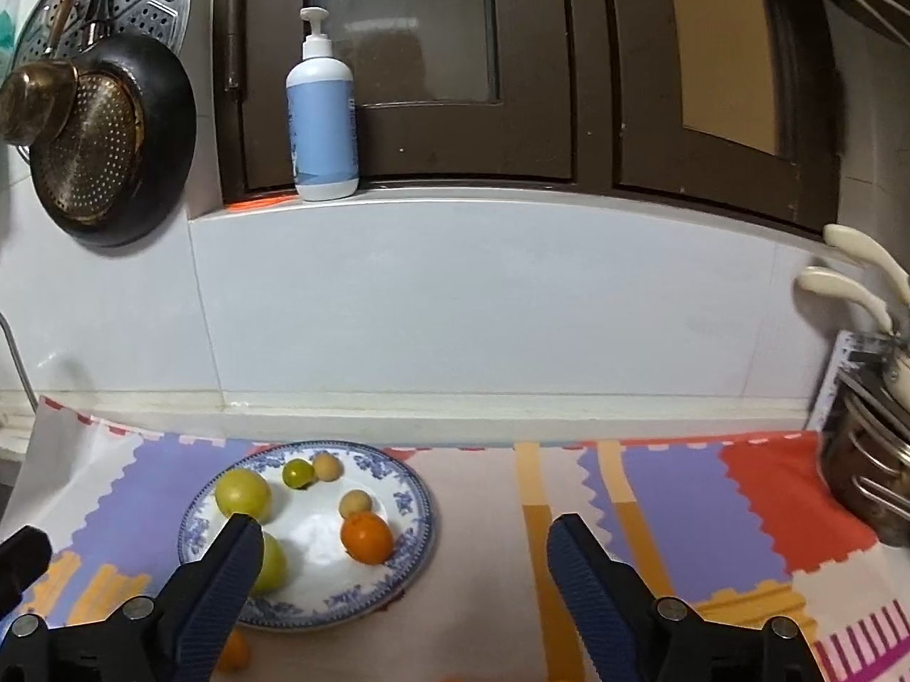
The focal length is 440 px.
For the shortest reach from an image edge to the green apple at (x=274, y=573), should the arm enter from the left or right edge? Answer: left
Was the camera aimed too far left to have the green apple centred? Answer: no
